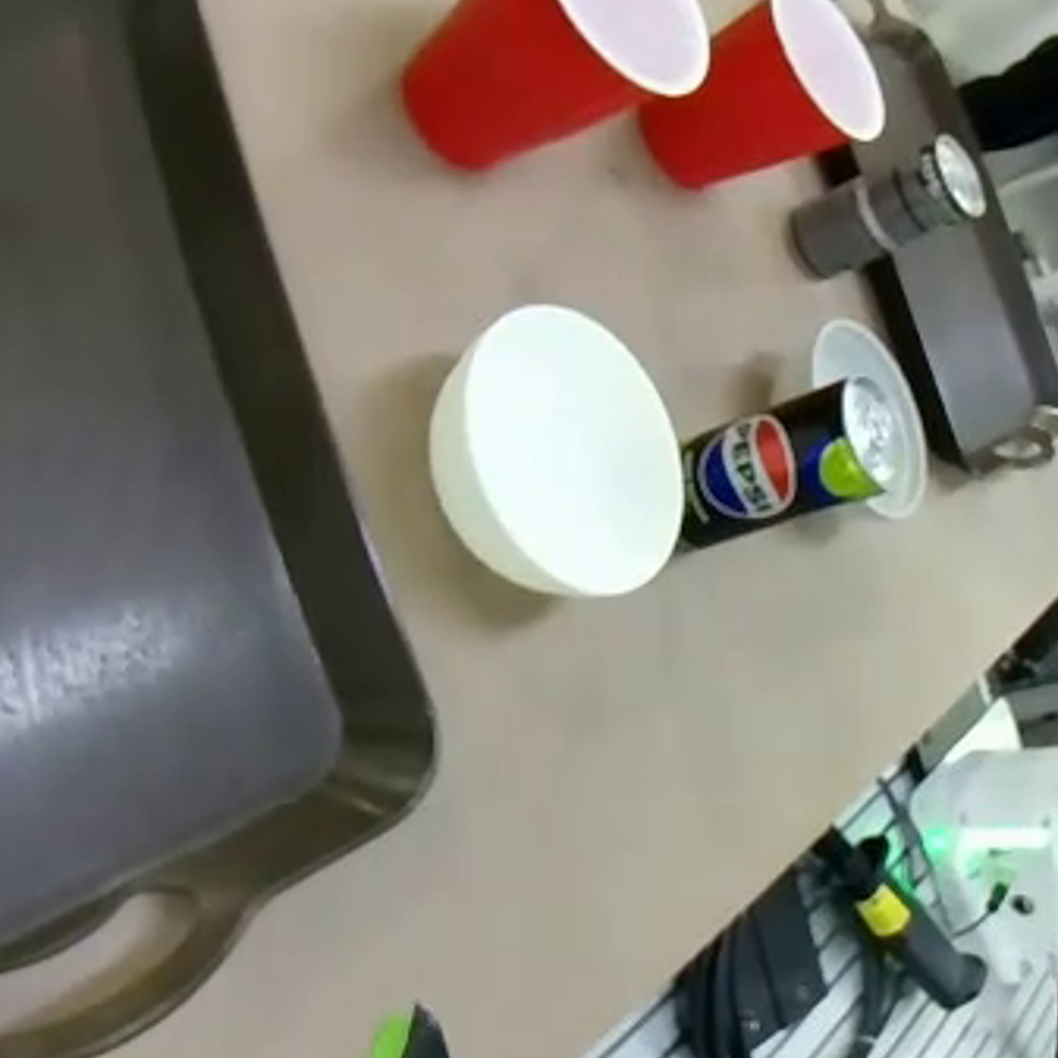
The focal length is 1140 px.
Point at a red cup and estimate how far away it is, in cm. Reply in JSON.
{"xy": [507, 64], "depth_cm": 41.0}
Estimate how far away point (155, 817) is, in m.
0.303
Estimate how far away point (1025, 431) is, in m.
0.919
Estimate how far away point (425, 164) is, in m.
0.455
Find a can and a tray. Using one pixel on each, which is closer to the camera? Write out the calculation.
Can: at (820, 450), depth: about 45.9 cm
Tray: at (54, 648), depth: about 28.9 cm
Compare the depths: 28.9 < 45.9
Closer to the camera: tray
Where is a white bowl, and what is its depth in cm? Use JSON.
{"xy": [550, 434], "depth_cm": 42.3}
